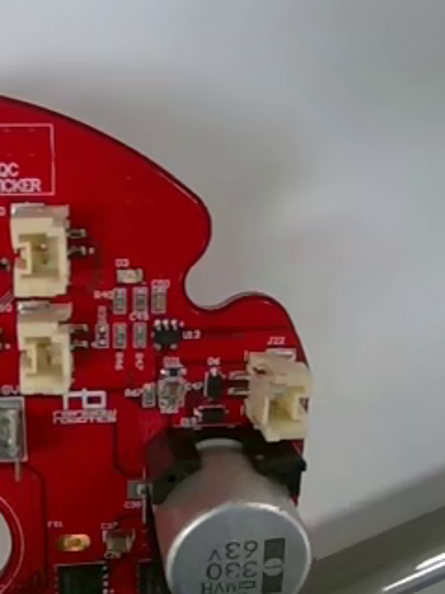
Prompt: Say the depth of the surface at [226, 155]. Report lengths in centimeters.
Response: 10.4 centimeters

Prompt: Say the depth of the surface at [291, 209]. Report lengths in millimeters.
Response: 110 millimeters

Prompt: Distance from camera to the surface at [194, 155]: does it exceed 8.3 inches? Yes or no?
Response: No

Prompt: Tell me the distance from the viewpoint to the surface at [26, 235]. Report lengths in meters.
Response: 0.077 meters

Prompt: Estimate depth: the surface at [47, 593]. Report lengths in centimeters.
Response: 9.6 centimeters

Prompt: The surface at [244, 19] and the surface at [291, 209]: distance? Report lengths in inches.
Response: 1.0 inches

